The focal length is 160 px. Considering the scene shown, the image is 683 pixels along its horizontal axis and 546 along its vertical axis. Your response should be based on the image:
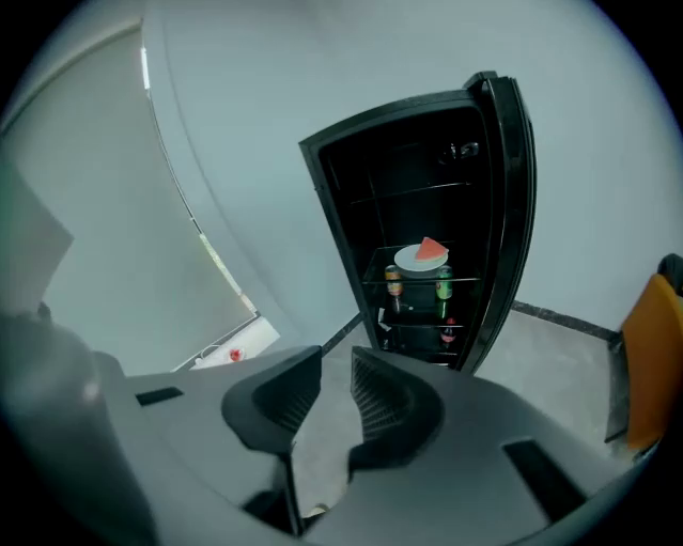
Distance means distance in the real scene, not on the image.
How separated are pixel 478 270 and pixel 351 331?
3.044 feet

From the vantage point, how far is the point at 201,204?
0.467 metres

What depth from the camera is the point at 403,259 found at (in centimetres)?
46.5

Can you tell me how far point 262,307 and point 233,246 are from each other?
1.017ft

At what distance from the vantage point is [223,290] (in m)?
0.720

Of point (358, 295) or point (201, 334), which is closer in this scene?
point (358, 295)

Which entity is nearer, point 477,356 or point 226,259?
point 477,356

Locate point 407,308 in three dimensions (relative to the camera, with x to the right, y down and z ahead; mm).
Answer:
(287, 154, 665)

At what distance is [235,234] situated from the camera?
577 mm

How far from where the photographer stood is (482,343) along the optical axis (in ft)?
1.160

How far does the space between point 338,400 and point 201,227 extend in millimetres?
1047

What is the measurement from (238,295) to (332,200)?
2.431 ft

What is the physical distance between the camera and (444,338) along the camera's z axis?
540 millimetres

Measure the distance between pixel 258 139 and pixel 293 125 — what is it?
0.189 meters

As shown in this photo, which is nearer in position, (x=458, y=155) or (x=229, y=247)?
(x=458, y=155)

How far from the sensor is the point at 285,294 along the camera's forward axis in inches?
30.63

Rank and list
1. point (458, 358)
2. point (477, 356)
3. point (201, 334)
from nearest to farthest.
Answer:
point (477, 356)
point (458, 358)
point (201, 334)

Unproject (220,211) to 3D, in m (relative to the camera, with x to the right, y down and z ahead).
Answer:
(-0.470, -0.241, 0.519)

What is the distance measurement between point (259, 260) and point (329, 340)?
26.55 inches

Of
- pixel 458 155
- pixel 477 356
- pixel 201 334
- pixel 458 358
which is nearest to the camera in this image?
pixel 458 155

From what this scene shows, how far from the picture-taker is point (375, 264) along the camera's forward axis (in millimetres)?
556

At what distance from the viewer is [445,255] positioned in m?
0.387

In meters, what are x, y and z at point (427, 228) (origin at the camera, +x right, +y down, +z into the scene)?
(0.316, -0.165, 0.544)
